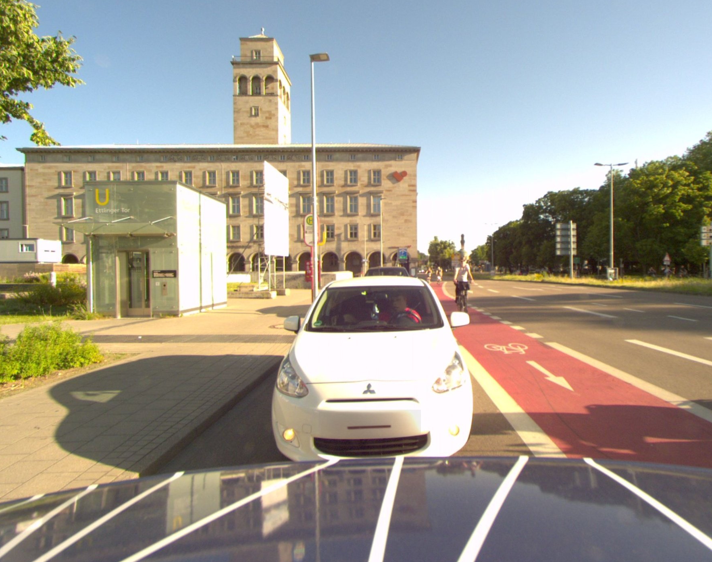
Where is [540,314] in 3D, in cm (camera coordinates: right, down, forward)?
(630, 111, 1179)

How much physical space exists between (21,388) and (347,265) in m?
51.6

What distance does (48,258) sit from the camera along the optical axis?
50.4 meters

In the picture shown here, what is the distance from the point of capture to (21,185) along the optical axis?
65.2 meters

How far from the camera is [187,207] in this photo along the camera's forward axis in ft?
41.2

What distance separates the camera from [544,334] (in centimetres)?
840

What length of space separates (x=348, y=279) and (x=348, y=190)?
24976 millimetres

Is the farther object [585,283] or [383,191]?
[383,191]

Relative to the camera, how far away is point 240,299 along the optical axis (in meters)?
19.5

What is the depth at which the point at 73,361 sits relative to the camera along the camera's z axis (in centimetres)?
616

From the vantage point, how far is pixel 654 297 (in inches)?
584

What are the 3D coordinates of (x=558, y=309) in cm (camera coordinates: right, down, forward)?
(754, 105, 1270)

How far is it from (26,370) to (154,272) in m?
7.03

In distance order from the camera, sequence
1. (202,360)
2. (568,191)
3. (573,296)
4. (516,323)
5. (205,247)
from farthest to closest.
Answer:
1. (568,191)
2. (573,296)
3. (205,247)
4. (516,323)
5. (202,360)

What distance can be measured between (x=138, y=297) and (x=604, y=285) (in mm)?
24481

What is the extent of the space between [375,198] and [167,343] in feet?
164

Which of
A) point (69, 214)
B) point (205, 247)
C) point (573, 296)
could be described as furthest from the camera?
point (69, 214)

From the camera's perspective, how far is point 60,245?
171 ft

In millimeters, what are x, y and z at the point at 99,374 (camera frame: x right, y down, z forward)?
(-3942, 1459, 6339)

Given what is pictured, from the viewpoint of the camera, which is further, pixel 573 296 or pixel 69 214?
pixel 69 214

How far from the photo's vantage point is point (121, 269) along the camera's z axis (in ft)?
41.3

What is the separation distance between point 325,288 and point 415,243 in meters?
29.7

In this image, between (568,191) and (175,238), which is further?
(568,191)
